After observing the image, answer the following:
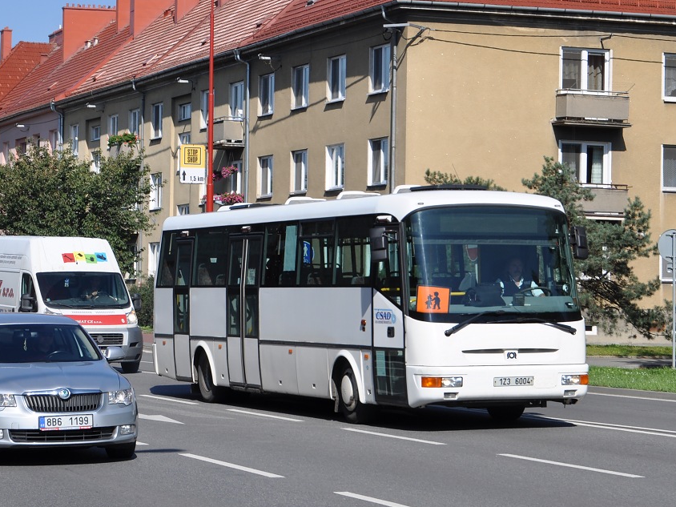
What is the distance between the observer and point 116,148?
2229 inches

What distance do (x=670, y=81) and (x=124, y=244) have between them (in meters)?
19.2

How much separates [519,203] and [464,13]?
23796 millimetres

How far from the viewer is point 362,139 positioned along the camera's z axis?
1566 inches

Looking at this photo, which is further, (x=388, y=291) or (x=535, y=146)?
(x=535, y=146)

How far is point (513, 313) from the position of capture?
14878 millimetres

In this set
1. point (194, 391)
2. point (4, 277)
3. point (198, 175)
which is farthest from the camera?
point (198, 175)

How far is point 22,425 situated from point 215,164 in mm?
37408

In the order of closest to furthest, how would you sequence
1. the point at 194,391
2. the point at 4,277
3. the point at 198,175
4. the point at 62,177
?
the point at 194,391 < the point at 4,277 < the point at 198,175 < the point at 62,177

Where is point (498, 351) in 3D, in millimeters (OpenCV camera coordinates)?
(1842, 1121, 14761)

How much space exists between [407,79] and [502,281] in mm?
23259

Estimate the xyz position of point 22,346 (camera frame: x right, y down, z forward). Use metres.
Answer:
(-3.07, 0.91, 12.56)

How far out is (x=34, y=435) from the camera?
37.2ft

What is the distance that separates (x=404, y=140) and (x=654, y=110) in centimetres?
848

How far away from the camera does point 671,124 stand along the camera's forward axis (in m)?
40.6

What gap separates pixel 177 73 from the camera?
5083 cm

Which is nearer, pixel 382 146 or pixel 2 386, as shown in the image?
pixel 2 386

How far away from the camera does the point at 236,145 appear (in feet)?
153

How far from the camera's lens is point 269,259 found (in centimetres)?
1816

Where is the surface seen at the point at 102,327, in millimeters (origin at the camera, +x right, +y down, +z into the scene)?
(-4658, 1476, 25507)

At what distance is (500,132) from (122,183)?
1409 centimetres

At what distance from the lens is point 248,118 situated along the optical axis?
152ft

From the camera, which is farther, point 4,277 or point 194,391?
point 4,277
